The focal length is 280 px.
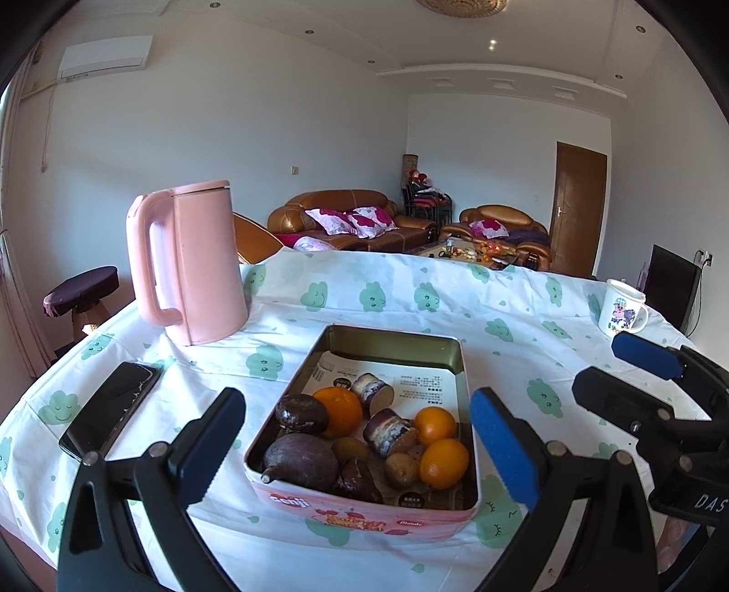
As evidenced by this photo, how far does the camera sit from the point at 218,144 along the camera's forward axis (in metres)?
1.926

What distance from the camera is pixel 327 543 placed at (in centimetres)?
13.5

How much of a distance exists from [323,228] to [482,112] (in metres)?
3.509

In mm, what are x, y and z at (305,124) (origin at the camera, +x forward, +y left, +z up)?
(2604, 574, 2125)

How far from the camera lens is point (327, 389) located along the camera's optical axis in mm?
229

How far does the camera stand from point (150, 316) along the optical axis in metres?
0.260

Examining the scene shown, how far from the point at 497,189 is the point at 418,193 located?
1316 millimetres

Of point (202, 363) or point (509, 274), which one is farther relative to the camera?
point (509, 274)

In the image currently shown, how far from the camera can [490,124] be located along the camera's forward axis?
11.006 feet

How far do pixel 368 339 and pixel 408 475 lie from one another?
17.0cm

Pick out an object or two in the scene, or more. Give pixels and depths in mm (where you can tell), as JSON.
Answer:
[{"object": "open pink tin", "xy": [365, 510], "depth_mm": 128}, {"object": "bench", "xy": [82, 290]}, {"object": "dark phone", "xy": [110, 412]}, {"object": "pink kettle", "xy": [192, 260], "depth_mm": 305}, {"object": "wooden door", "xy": [577, 210], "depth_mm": 3090}]

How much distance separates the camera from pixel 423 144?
4155 mm

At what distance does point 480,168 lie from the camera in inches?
147.81

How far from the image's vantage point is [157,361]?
0.296m

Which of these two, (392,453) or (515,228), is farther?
(515,228)

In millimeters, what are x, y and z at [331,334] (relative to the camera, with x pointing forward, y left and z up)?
(318, 29, -26)

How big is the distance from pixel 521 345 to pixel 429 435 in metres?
0.247

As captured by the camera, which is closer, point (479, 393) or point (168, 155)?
point (479, 393)
